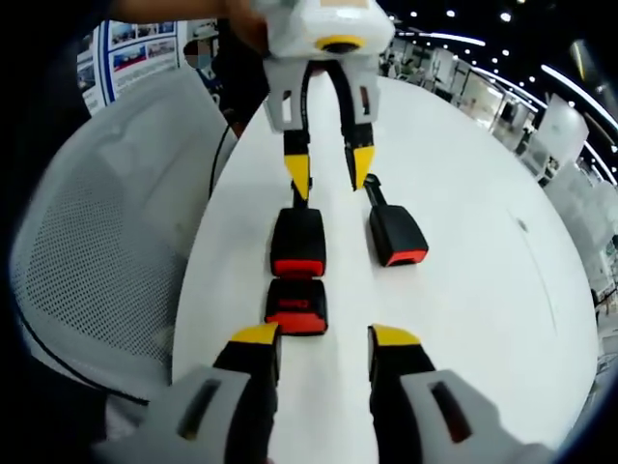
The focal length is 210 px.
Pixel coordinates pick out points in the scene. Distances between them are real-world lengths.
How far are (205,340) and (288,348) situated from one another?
0.249 feet

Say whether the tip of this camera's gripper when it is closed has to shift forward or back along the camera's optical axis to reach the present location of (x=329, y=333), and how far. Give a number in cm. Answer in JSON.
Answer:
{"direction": "forward", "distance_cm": 3.6}

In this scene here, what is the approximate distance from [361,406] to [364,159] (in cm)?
21.7

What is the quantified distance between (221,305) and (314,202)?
161 mm

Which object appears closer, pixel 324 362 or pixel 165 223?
pixel 324 362

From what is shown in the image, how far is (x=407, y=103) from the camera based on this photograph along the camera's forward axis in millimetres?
666

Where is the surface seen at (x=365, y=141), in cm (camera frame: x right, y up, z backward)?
(4.5, 8.4, -16.3)

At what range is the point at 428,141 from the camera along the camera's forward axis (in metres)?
0.425

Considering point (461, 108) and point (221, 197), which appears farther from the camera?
point (461, 108)

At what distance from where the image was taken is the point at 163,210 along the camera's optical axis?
0.619 ft

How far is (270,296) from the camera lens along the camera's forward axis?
5.92 inches

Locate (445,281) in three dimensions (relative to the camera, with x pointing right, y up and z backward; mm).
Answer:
(150, -52, -196)

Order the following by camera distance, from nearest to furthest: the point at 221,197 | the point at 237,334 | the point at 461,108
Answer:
the point at 237,334 < the point at 221,197 < the point at 461,108

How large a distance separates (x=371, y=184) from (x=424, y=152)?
225mm

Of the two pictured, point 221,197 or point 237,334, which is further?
point 221,197

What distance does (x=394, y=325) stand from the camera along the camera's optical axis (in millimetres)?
167

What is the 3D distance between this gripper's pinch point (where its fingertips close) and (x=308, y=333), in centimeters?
3.2

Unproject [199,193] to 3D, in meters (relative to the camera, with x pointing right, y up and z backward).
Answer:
(-0.167, 0.062, -0.257)

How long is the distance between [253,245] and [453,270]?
23.6 centimetres

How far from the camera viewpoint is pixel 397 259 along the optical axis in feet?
0.627

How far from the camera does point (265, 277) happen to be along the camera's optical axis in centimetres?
18.9

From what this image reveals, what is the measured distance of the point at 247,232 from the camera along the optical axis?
220 mm

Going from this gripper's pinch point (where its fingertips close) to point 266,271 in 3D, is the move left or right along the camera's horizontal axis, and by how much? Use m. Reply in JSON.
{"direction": "left", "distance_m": 0.052}

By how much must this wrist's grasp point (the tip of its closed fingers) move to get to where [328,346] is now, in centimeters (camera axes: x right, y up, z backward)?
(0.8, -3.1, -2.9)

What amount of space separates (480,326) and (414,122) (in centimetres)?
58.7

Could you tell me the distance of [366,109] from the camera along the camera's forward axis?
14.8cm

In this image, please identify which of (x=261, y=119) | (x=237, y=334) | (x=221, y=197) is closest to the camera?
(x=237, y=334)
